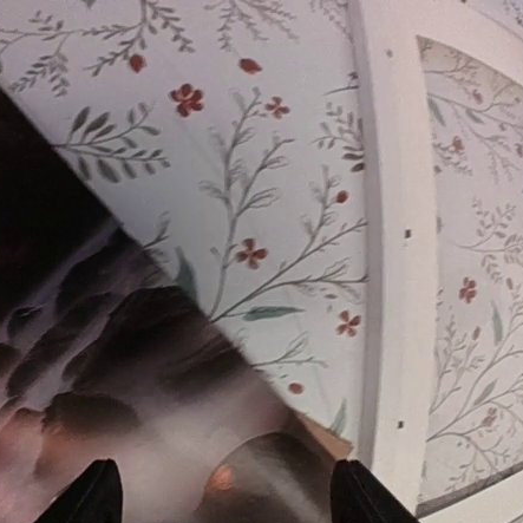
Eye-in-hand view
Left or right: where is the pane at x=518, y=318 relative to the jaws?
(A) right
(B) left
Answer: (A)
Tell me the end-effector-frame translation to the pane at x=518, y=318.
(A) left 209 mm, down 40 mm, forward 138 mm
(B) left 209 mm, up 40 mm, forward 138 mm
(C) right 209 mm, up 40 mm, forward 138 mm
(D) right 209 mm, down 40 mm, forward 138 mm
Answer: (D)
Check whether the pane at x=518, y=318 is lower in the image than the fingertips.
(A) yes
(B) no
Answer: (B)
